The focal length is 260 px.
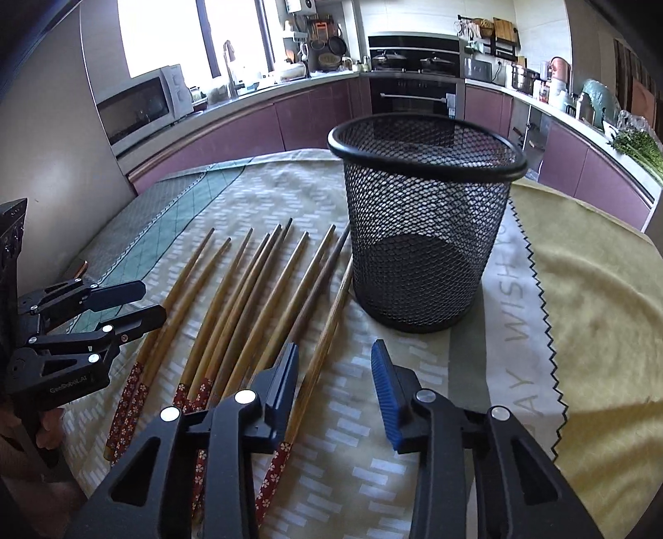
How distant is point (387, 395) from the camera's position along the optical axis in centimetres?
8.4

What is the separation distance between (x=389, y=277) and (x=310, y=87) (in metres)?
1.495

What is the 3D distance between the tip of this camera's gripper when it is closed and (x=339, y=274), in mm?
63

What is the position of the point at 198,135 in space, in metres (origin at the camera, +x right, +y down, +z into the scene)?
(-0.412, -0.462, 0.593)

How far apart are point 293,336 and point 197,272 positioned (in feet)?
0.385

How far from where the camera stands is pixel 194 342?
147 mm

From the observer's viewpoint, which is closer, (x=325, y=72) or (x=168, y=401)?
(x=168, y=401)

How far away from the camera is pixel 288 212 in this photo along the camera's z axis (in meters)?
0.237

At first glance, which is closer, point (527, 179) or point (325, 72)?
point (527, 179)

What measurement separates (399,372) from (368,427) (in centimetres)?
3.8

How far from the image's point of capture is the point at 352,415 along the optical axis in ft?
0.369

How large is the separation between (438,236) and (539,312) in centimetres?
11.2

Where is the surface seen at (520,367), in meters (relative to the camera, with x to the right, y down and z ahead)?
(0.106, 0.045, 0.110)

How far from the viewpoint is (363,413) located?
0.112 m

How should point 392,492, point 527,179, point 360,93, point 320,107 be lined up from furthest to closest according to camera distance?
point 360,93, point 320,107, point 527,179, point 392,492

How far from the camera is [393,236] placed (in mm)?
99

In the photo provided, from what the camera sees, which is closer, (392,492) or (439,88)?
(392,492)

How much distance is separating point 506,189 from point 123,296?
26.1cm

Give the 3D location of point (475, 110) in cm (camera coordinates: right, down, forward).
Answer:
(119.4, -148.4, 150.3)

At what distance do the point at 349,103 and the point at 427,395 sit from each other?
224.7 centimetres

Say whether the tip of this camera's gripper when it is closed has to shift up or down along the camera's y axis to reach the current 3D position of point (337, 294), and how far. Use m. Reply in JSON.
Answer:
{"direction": "up", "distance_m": 0.032}

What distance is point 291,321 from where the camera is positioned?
15.1cm

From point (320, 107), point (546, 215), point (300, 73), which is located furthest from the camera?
point (300, 73)

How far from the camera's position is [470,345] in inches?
4.97

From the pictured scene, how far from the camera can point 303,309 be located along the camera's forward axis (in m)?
0.153

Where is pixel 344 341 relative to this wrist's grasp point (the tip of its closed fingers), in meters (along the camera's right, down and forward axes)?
(0.005, -0.007, 0.011)

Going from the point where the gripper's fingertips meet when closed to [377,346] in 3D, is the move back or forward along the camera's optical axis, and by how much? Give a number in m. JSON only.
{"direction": "back", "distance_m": 0.018}
